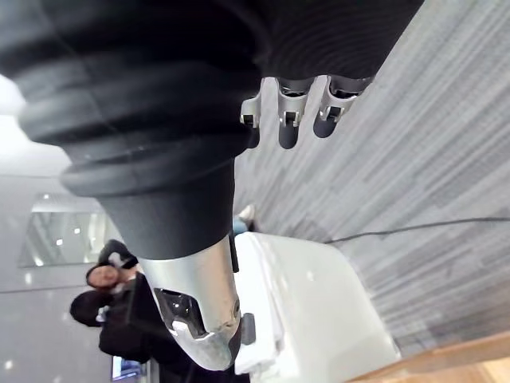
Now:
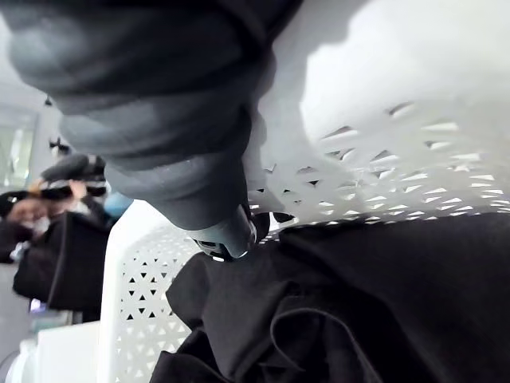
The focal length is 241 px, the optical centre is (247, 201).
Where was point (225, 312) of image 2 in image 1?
out of view
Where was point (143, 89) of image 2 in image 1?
on the gripper
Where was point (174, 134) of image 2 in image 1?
on the gripper
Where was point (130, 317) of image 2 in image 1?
out of view
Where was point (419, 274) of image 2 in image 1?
out of view
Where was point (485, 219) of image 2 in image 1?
out of view
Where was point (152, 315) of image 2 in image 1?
out of view
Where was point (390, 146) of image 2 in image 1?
out of view
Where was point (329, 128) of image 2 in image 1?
out of view
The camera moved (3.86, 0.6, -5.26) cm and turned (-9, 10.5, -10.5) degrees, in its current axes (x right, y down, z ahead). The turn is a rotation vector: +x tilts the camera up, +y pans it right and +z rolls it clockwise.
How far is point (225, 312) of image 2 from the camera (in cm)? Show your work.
Same point in image 1: out of view, so can't triangulate
Estimated depth ≈ 13.4 cm
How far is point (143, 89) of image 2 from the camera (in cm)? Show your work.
Same point in image 1: it moves with the camera, so can't triangulate
Estimated depth ≈ 4.3 cm
